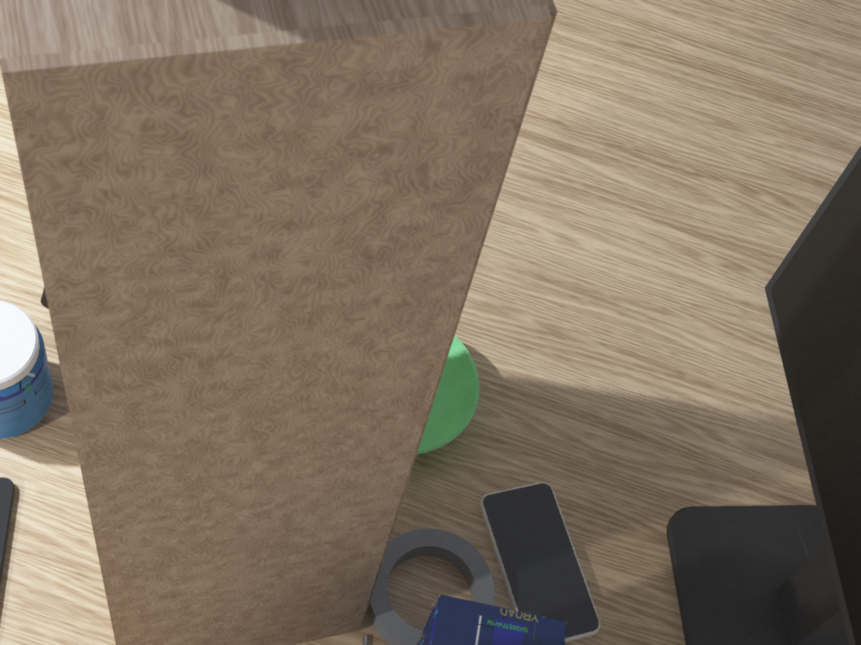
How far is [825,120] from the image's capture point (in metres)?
1.495

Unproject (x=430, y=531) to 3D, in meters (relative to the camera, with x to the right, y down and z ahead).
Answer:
(0.000, 0.182, 1.142)

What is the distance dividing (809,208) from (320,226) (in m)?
0.977

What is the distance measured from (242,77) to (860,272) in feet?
2.198

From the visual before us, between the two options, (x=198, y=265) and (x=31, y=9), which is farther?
(x=198, y=265)

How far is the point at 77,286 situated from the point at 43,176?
79 mm

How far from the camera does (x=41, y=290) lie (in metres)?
1.236

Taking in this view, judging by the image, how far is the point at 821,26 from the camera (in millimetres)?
1573

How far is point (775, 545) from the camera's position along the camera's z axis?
1199 millimetres

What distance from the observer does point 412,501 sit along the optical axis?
3.871 ft

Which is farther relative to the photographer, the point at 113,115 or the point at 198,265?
the point at 198,265

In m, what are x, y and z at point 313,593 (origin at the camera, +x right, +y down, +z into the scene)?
(-0.089, 0.206, 0.994)

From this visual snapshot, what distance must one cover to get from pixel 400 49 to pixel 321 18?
31 mm

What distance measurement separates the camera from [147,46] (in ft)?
1.486

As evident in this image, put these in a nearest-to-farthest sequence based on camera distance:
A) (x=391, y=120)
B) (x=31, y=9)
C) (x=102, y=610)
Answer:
1. (x=31, y=9)
2. (x=391, y=120)
3. (x=102, y=610)

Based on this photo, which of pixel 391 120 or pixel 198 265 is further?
pixel 198 265

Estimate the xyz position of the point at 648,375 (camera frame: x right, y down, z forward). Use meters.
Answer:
(0.214, 0.052, 1.285)

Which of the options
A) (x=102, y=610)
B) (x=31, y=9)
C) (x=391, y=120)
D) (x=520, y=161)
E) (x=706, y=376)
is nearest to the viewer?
(x=31, y=9)

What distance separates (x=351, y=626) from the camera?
43.12 inches

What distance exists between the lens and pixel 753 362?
1.311 metres

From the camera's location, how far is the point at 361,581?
1001 mm

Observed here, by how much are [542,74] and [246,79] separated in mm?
1033

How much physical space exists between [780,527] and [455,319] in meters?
0.647
